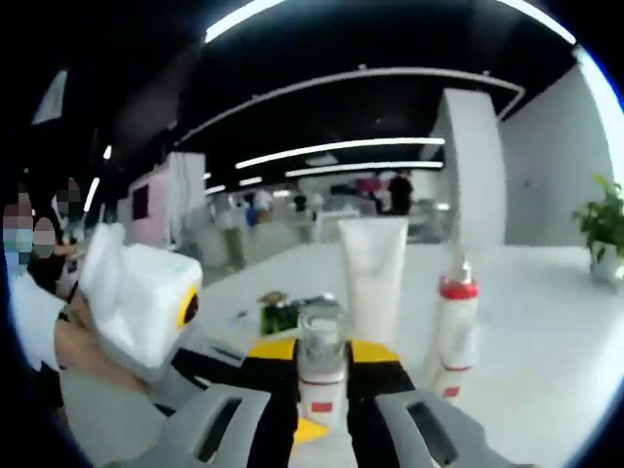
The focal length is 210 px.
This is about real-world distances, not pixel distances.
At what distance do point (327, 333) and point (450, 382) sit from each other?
0.395 ft

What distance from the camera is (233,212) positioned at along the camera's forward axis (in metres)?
2.896

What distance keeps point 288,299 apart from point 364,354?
15.28 inches

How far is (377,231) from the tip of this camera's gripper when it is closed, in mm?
90

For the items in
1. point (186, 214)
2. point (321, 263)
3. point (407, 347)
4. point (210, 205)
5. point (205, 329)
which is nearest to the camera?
point (407, 347)

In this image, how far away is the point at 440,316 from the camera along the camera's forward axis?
0.168 metres

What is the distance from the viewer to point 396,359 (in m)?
0.078

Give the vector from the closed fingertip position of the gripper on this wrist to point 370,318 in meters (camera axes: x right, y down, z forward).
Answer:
(0.032, 0.014, 0.055)

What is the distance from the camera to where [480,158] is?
1.904 metres

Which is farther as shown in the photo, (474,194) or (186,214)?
(186,214)

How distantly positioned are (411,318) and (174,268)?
36.1 centimetres

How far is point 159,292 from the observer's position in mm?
72

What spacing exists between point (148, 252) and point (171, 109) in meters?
0.526

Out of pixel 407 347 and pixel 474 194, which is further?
pixel 474 194

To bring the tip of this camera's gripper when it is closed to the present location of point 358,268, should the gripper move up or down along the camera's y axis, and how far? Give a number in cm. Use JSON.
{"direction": "up", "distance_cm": 3.4}

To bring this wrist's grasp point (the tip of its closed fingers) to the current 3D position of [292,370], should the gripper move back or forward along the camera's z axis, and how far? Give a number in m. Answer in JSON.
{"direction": "back", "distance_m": 0.049}

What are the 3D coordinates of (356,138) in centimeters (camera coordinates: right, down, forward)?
(60.8, -201.8, 357.1)

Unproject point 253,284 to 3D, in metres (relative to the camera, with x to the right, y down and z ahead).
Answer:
(-0.204, 0.114, 0.561)

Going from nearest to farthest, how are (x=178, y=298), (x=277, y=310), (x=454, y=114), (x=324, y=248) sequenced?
(x=178, y=298) < (x=277, y=310) < (x=324, y=248) < (x=454, y=114)

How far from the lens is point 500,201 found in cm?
189.3

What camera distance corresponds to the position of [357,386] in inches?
2.55

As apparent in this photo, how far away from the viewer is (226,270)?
2.842m

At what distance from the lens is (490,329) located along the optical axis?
243 mm

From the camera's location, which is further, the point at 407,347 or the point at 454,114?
the point at 454,114

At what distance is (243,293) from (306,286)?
167 millimetres

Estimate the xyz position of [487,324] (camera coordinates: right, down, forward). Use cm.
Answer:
(28.3, 13.9, 25.9)

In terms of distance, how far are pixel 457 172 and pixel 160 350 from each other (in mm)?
2852
